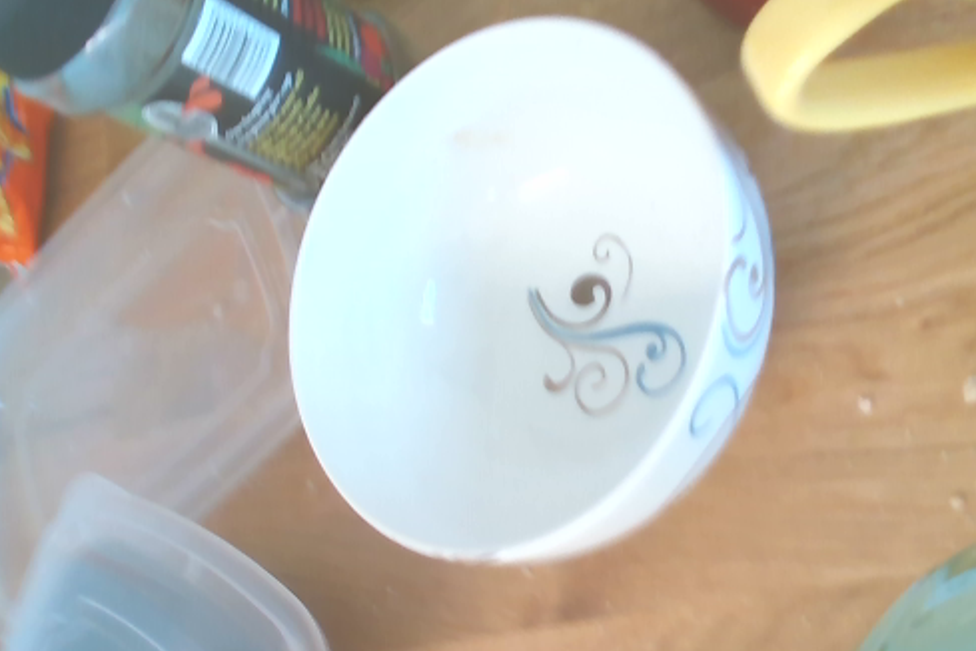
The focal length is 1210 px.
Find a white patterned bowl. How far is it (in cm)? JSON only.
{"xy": [523, 290], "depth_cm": 36.7}
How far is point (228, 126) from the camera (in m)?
0.350
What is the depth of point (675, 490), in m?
0.293
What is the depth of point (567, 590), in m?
0.356
